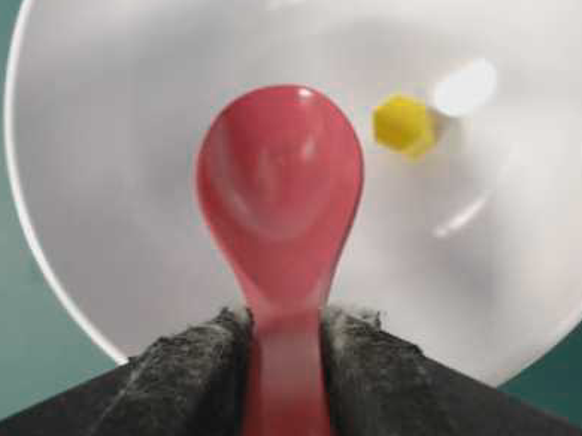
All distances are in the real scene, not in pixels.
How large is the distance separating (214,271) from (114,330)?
0.032 meters

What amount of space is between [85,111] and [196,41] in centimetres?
4.1

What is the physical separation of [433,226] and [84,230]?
0.294ft

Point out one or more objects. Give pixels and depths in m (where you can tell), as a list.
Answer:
- block [403, 127]: 0.246 m
- scoop [281, 193]

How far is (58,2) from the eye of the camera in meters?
0.240

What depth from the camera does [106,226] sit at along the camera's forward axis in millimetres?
231

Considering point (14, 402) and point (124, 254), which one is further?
point (14, 402)

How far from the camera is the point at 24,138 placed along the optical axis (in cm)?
22.6

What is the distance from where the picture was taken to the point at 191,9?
26.5cm

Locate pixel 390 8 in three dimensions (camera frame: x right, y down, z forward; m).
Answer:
(0.027, -0.056, 0.265)

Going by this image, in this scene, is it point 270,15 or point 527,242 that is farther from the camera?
point 270,15

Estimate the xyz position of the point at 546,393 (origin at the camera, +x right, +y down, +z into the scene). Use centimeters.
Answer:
(6.8, 4.7, 25.6)

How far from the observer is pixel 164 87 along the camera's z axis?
0.850ft

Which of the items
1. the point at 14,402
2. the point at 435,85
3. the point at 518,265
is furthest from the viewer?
the point at 14,402

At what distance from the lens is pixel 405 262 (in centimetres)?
24.5

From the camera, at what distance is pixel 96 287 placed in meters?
0.220

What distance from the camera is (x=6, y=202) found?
310 mm

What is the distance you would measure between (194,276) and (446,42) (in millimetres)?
93
